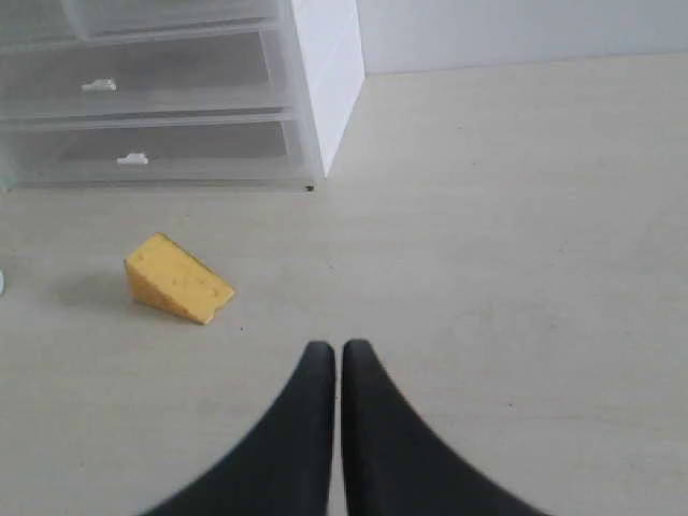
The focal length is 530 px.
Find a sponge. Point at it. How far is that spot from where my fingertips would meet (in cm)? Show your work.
Where the fingertips would meet: at (339, 375), depth: about 12.0 cm
Sponge: at (177, 280), depth: about 36.3 cm
Ahead = object depth - fingertip depth = 36.3 - 12.0 = 24.3 cm
Right of the fingertips: about -11.2 cm
Down from the fingertips: about -0.1 cm
Straight-line distance = sqrt(ahead^2 + right^2 + down^2) = sqrt(24.3^2 + (-11.2)^2 + (-0.1)^2) = 26.8 cm
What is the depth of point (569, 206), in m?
0.408
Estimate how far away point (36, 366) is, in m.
0.358
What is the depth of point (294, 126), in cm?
46.1
